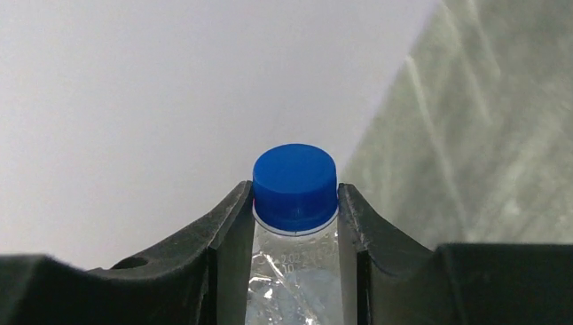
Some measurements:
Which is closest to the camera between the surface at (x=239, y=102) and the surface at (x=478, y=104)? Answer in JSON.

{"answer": "surface at (x=478, y=104)"}

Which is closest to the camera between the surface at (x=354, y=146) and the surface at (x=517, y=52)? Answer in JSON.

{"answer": "surface at (x=517, y=52)"}

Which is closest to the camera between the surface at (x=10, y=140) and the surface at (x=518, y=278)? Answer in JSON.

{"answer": "surface at (x=518, y=278)"}

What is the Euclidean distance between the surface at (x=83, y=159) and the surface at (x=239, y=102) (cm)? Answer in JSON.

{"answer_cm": 12.8}

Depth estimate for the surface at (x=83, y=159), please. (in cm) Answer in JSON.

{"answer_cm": 30.5}

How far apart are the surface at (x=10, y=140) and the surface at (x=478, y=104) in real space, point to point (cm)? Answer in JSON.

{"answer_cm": 30.8}

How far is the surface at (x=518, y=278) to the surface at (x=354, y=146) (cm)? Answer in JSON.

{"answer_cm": 30.7}

